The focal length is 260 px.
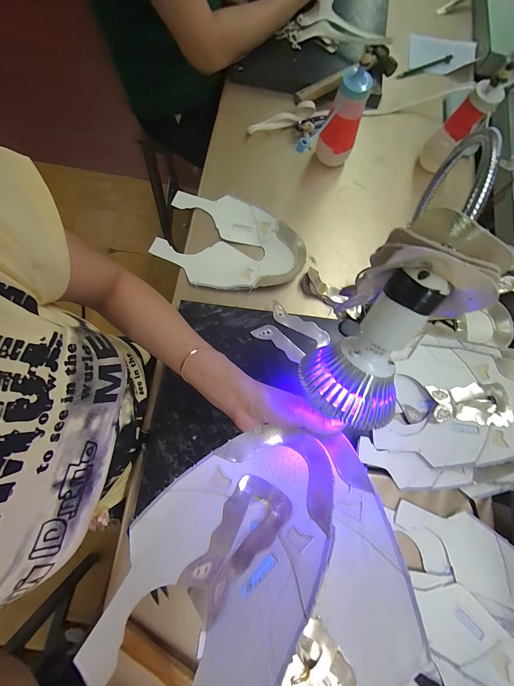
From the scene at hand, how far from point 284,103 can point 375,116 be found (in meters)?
0.19

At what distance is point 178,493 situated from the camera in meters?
0.27

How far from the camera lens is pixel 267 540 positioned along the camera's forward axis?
23.2 centimetres

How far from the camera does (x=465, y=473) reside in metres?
0.38

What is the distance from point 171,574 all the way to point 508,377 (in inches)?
19.65

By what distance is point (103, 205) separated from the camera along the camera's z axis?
127.7 cm

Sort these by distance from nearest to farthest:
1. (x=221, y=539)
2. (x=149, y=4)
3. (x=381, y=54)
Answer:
(x=221, y=539), (x=149, y=4), (x=381, y=54)

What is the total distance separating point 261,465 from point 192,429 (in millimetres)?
128

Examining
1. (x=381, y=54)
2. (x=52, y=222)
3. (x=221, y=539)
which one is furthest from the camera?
(x=381, y=54)

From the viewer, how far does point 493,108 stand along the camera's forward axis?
0.41 m

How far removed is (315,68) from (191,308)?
1.803 ft

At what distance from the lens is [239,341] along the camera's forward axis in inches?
15.83

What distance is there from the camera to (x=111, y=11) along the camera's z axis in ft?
1.62

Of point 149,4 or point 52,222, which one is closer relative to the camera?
point 52,222

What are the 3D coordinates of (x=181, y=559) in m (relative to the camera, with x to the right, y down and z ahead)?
(-0.069, 0.198, 0.239)

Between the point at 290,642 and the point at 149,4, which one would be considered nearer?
the point at 290,642

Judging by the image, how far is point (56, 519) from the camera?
19.7cm

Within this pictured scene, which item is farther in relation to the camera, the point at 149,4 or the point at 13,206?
the point at 149,4

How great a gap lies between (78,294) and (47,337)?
103 millimetres

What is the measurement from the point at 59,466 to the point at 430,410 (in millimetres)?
469

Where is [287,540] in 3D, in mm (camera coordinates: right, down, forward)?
(26, 170, 225)

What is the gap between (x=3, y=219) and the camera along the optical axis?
150 mm

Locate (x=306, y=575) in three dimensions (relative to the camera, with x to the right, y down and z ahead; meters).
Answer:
(0.037, 0.173, 0.194)
